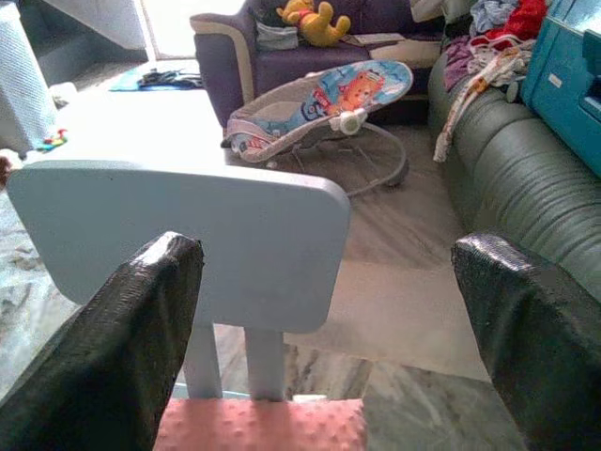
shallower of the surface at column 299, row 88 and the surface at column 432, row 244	surface at column 432, row 244
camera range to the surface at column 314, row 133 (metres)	1.2
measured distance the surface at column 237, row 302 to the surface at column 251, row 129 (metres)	1.0
